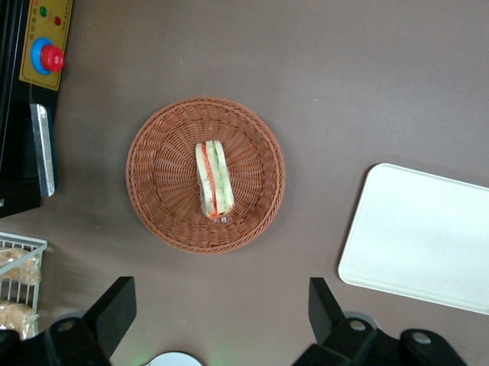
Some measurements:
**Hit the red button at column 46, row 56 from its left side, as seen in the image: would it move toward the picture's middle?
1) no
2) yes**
2

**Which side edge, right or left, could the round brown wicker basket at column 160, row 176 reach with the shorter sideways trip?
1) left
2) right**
1

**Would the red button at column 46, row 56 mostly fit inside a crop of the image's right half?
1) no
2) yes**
1

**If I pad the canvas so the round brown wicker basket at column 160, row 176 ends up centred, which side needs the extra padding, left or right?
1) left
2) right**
1

